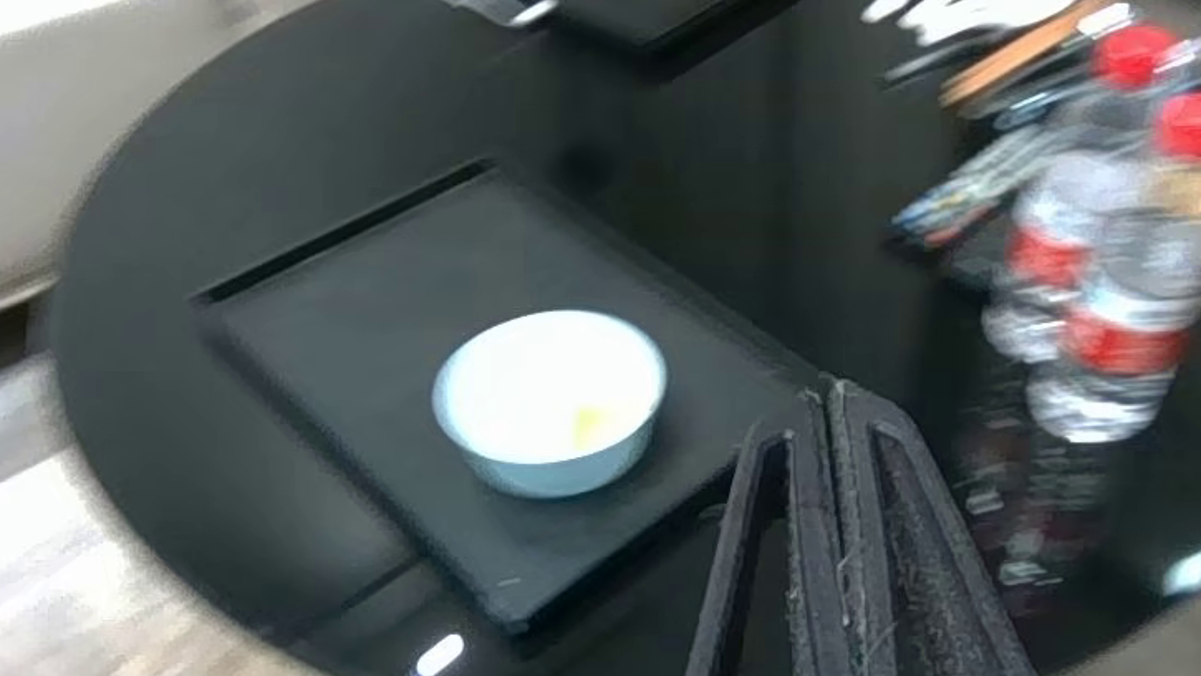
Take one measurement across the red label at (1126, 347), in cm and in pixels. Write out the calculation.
True size ~ 6.6 cm
Edge pixels: (1066, 337), (1179, 356)
Size in the image = sqrt((1179 - 1066)**2 + (356 - 337)**2) = 115 px
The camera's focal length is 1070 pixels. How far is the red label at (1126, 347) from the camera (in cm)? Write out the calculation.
Distance from the camera = focal length * true size / size in the image = 1070 * 6.6 / 115 = 61.4 cm
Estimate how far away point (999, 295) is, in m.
0.736
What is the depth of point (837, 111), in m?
0.903
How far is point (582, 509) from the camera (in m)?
0.592
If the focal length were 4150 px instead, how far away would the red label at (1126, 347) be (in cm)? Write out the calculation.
Distance from the camera = focal length * true size / size in the image = 4150 * 6.6 / 115 = 238.2 cm
